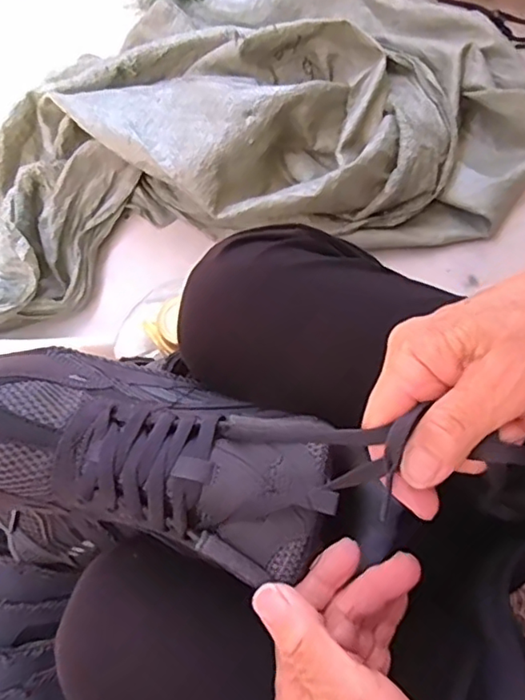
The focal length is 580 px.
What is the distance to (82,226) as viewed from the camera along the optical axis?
0.788 metres

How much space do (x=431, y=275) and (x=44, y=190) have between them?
530 mm

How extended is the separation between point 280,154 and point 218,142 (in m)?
0.106

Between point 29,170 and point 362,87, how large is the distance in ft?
1.462

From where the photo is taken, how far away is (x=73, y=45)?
36.75 inches

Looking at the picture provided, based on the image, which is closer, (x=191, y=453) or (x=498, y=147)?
(x=191, y=453)

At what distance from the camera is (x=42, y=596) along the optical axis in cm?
41.3

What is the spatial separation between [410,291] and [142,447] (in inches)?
7.27

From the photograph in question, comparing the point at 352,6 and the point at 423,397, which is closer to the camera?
the point at 423,397

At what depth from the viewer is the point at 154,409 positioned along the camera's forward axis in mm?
315

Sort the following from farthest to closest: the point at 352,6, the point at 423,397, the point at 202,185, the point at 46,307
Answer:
the point at 352,6 → the point at 46,307 → the point at 202,185 → the point at 423,397

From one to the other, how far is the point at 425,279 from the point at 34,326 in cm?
51.6

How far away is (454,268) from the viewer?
0.780 m

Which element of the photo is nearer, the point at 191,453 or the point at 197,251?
the point at 191,453

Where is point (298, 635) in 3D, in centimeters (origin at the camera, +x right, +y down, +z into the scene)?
(1.5, 11.7, 24.2)

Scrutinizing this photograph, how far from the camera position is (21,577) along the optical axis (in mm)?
413

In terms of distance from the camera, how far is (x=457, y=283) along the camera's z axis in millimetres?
775

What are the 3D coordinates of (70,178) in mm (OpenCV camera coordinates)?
(-246, -221, 753)

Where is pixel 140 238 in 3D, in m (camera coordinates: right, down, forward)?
(-0.170, -0.157, 0.821)

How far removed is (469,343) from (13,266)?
0.679 metres

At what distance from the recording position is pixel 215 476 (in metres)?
0.285

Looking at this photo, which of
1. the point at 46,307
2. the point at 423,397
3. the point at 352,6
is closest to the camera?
the point at 423,397

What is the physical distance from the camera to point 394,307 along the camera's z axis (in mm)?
352
